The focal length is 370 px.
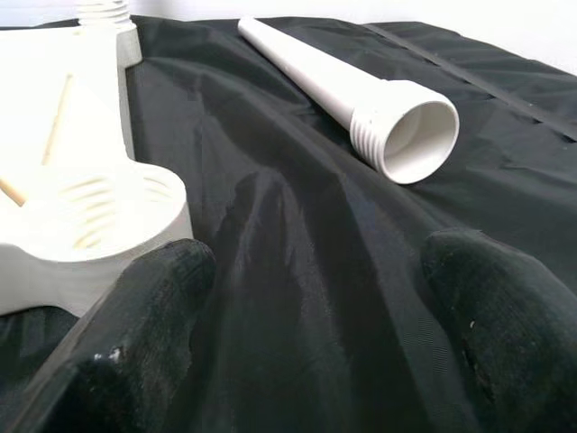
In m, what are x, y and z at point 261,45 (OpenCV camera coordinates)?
(-0.029, -0.160, 0.364)

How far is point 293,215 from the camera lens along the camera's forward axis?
0.157 meters

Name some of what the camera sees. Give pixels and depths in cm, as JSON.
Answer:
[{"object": "empty socket", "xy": [100, 216], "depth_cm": 11.0}]

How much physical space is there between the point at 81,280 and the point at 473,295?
0.097 m

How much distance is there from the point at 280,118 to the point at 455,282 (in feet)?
0.506

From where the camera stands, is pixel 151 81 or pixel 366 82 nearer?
pixel 366 82

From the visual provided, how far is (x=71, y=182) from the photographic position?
0.113 m

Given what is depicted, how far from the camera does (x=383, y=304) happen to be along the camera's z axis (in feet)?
0.353

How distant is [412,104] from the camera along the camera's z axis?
0.545 ft

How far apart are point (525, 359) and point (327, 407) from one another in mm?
47

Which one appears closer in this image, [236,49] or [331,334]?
[331,334]

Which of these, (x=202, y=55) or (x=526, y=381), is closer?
(x=526, y=381)

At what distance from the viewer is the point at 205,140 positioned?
0.737ft

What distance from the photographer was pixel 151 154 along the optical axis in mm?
210

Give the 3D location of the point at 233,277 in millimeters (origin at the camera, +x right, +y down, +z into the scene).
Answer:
(-20, 24, 128)

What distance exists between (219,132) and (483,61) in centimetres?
29.6

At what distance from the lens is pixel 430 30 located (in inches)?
19.84

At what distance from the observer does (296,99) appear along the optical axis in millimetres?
285
